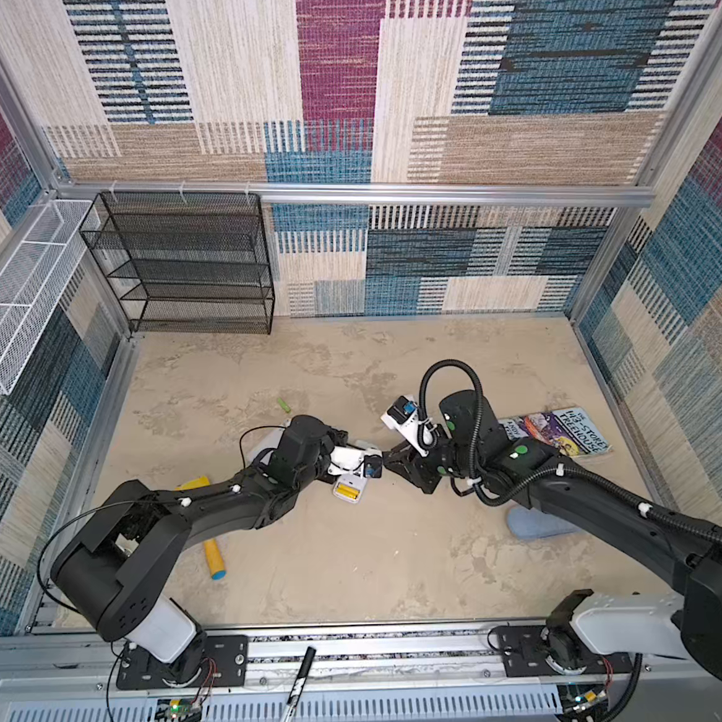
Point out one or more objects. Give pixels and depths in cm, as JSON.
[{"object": "black wire shelf rack", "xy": [174, 262], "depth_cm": 113.0}]
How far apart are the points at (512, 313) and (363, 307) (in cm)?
41.1
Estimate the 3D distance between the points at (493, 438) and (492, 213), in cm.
61.7
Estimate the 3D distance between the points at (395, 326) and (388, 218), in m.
0.29
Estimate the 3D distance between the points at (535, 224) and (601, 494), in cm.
74.5
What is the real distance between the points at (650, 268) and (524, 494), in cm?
68.3
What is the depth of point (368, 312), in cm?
126.5
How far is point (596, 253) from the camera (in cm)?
113.2
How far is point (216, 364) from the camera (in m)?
1.15
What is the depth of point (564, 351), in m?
1.17
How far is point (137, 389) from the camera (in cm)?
110.4
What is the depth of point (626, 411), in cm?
107.8
